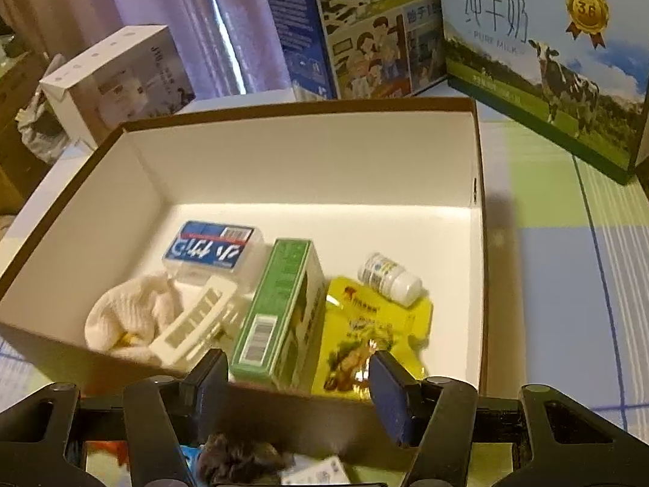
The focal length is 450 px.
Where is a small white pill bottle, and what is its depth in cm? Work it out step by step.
Position in the image: (381, 273)
Edges: (363, 263), (419, 297)
Size in pixels = √((419 - 363)² + (297 - 263)²) = 66 px
Actual size ≈ 5.1 cm
Distance from the camera = focal length × actual size / size in pixels = 450 × 5.1 / 66 = 34.8 cm
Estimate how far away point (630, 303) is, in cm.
29.4
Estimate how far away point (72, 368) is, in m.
0.281
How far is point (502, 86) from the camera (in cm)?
45.6
